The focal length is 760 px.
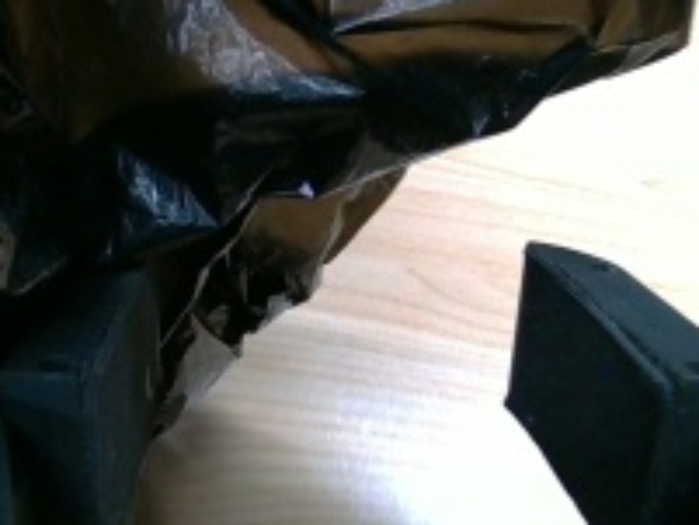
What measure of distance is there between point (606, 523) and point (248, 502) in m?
0.12

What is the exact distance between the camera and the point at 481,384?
0.689ft

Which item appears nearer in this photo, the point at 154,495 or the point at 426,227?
the point at 154,495

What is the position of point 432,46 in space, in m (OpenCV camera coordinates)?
(0.008, -0.021, 0.076)

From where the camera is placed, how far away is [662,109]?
0.30 meters

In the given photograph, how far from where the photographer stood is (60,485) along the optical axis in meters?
0.07

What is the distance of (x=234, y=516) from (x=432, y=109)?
0.13 metres

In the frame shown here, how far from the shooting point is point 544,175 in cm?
27.2

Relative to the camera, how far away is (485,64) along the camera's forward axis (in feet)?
0.26

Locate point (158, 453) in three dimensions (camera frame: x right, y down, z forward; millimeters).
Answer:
(-49, 49, 191)

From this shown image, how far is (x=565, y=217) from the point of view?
258 millimetres

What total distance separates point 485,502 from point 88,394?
0.14m

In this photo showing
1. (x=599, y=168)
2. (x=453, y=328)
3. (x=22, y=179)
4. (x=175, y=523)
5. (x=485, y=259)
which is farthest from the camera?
(x=599, y=168)

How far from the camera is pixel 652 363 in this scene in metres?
0.08

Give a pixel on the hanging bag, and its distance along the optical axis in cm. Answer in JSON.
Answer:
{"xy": [266, 92], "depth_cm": 7.3}

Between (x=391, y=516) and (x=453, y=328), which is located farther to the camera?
(x=453, y=328)

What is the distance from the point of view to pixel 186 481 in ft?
0.61

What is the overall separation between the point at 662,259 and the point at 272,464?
13.8 cm
